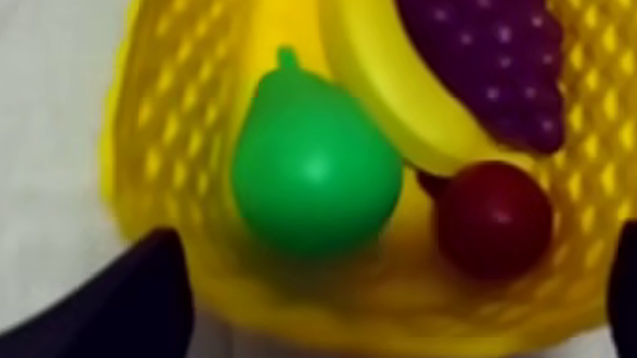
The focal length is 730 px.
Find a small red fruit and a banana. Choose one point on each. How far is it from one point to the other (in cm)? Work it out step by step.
Small red fruit: at (495, 216), depth ≈ 25.2 cm
Banana: at (370, 47), depth ≈ 29.4 cm
Gap across the image ≈ 7.7 cm
Depth gap = 29.4 - 25.2 = 4.2 cm
Straight-line distance = √(gap across the image² + depth gap²) = √(7.7² + 4.2²) = 8.8 cm
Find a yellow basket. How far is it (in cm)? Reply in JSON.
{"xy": [182, 19], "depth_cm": 24.4}
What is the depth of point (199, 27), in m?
0.261
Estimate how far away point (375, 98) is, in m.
0.292
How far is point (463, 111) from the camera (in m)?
0.296
